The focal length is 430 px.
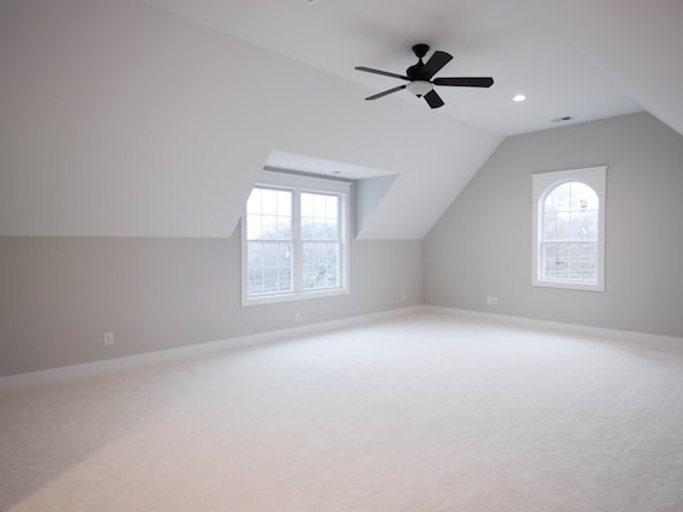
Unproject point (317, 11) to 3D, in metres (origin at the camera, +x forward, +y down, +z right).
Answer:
(3.01, -1.71, -0.17)

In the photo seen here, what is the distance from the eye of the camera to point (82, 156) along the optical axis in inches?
144

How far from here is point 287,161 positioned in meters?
5.30

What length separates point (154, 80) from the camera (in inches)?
134

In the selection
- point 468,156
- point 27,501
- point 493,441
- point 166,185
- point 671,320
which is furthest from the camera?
point 468,156

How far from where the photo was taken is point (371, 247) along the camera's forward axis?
23.2ft

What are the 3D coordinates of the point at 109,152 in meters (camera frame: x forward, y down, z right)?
(3.74, -0.88, -1.97)

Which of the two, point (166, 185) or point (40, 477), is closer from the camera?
point (40, 477)

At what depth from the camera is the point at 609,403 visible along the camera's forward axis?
3396 millimetres

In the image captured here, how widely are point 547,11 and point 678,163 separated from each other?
367cm

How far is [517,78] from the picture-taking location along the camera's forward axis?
4.20 meters

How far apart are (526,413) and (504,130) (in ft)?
14.3

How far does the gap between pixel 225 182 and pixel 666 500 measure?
14.2 feet

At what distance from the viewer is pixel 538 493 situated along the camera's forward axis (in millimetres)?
2210

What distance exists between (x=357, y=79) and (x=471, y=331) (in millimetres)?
3756

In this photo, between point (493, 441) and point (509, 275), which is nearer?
point (493, 441)

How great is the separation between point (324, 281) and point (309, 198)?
1.27 m

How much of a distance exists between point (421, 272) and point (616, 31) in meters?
5.77

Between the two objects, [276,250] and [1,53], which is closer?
[1,53]

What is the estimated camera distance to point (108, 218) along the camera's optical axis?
13.9 feet

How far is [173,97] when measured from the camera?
3610 mm

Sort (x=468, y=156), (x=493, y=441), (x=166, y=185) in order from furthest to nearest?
(x=468, y=156)
(x=166, y=185)
(x=493, y=441)

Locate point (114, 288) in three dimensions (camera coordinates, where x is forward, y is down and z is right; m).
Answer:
(4.41, 0.33, -2.28)
